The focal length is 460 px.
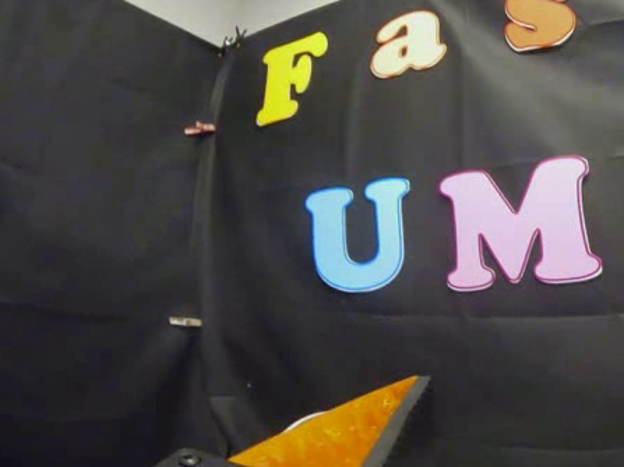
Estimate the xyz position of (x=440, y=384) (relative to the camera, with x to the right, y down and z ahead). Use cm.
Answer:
(25.3, 38.4, 94.3)

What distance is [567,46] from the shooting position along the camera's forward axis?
0.850 metres

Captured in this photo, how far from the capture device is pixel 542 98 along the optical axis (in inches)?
34.11

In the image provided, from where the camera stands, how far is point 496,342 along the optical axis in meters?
0.859

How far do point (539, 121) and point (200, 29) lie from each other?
2.290 metres

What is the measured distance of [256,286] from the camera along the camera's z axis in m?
1.369

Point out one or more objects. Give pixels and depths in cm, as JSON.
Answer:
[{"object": "black booth wall", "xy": [536, 347], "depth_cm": 80.1}]

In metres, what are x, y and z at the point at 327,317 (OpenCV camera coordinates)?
(0.028, 0.240, 1.172)

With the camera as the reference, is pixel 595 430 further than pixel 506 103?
No

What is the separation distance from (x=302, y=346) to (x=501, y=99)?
888mm

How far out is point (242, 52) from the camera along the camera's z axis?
5.614 feet

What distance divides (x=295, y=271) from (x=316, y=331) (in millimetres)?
189

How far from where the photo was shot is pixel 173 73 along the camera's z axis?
5.444 ft

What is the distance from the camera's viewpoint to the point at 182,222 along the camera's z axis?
1.558 metres

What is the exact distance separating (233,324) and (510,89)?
3.673ft

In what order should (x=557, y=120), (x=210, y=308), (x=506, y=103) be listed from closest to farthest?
(x=557, y=120) < (x=506, y=103) < (x=210, y=308)

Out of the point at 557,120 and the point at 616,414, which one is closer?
the point at 616,414

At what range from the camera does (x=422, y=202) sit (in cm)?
101.7
